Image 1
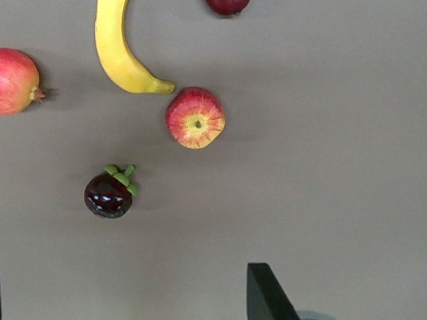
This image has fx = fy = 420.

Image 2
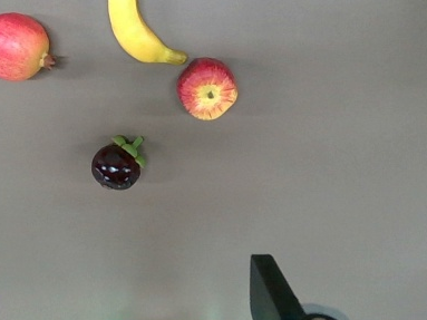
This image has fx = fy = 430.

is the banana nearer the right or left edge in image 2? Left.
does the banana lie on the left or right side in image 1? Left.
